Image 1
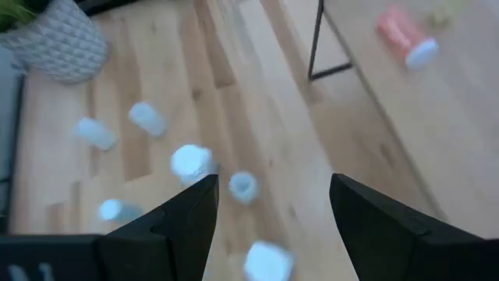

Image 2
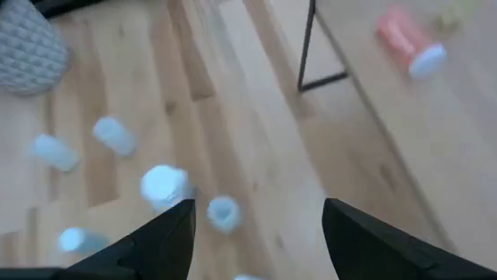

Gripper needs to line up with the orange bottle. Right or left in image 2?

Right.

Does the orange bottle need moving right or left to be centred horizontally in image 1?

Left.

